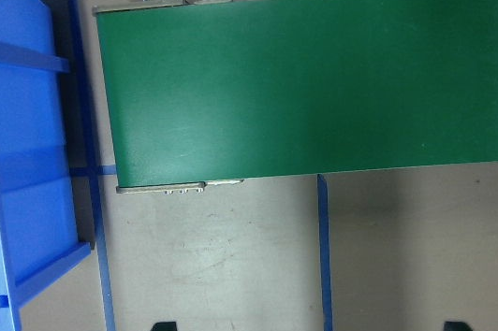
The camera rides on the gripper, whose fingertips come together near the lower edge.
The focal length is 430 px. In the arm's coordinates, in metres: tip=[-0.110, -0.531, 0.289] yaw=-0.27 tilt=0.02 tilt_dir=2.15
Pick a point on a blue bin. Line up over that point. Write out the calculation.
Blue bin: pixel (33, 247)
Going straight down, the gripper lands at: (299, 201)
Error right in the image ≈ -0.234 m
Error up in the image ≈ -0.023 m
Image right, in the arm's axes = (cos(yaw), sin(yaw)) = (cos(-0.27), sin(-0.27)) = (0.964, -0.267)
Image up, in the arm's axes = (-sin(yaw), cos(yaw)) = (0.267, 0.964)
Move = error right × image right + error up × image up = -0.234 × (0.964, -0.267) + (-0.023) × (0.267, 0.964) = (-0.232, 0.040) m
Goal = tip + move = (-0.110, -0.531) + (-0.232, 0.040) = (-0.342, -0.491) m
Length of the move = √((-0.232)² + 0.040²) = 0.235 m
Lined up before the move (within 0.02 m)? 0.235 ≥ 0.02, so no
